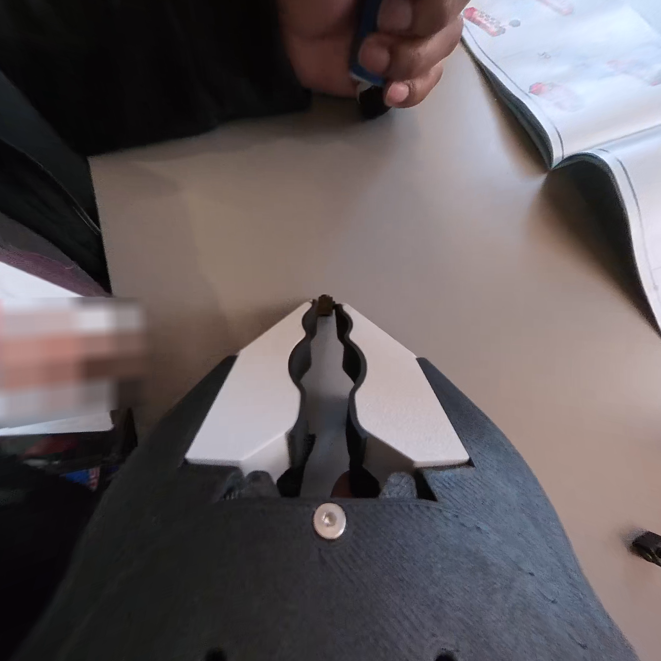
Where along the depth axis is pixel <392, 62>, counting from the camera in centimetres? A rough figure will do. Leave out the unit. 15
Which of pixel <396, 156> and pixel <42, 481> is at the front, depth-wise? pixel <42, 481>
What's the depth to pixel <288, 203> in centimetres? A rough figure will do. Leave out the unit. 18
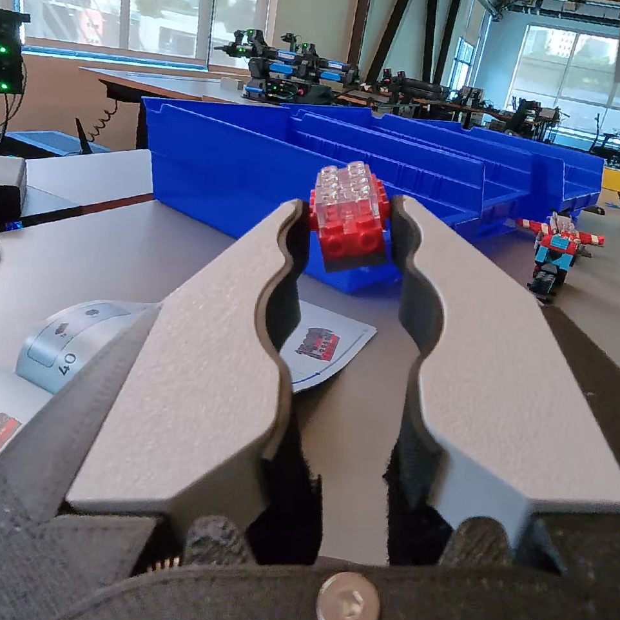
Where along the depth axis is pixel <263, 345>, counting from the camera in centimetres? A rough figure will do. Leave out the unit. 9
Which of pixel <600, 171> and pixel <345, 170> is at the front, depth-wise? pixel <345, 170>
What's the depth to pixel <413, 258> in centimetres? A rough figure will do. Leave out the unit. 11
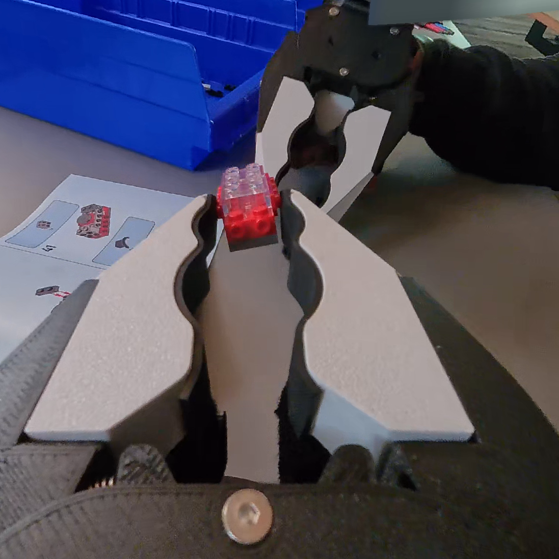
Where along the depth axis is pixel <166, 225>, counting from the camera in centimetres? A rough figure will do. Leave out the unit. 11
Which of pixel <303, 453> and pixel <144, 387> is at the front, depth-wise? pixel <144, 387>
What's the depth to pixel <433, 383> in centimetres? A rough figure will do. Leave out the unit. 8
